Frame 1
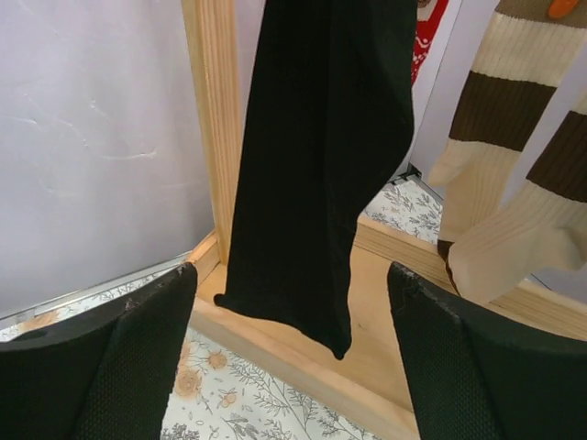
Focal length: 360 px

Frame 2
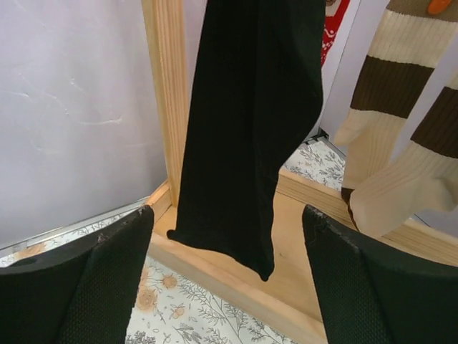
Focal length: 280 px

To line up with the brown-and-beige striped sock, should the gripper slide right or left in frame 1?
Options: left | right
right
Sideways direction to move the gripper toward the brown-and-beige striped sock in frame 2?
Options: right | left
right
